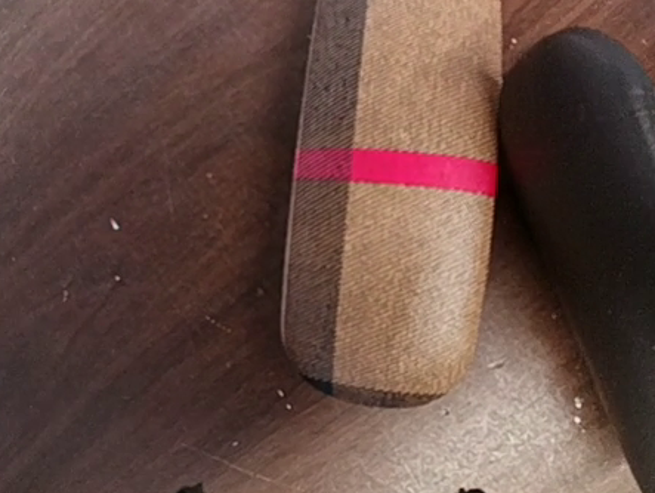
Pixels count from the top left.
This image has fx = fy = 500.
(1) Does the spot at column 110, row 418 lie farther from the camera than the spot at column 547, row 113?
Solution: Yes
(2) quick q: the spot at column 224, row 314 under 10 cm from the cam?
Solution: No
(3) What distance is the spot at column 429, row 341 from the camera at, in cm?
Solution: 13.6 cm
